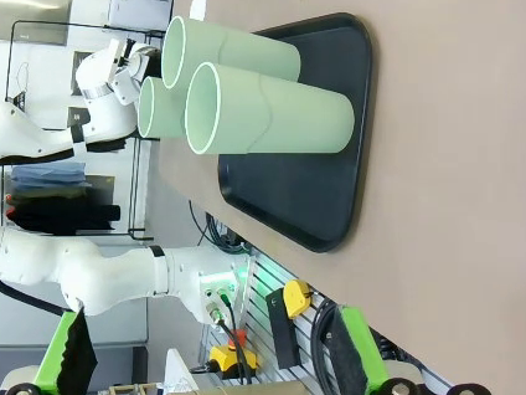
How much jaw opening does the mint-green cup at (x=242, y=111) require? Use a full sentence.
The mint-green cup at (x=242, y=111) has a width of 71 mm.
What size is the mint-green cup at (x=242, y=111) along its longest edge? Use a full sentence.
A ruler laid along the mint-green cup at (x=242, y=111) would read about 170 mm.
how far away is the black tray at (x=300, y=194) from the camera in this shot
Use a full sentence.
The range from the camera to the black tray at (x=300, y=194) is 537 mm.
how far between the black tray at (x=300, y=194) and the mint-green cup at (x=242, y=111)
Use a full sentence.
In the real scene, the black tray at (x=300, y=194) and the mint-green cup at (x=242, y=111) are separated by 187 mm, point to point.
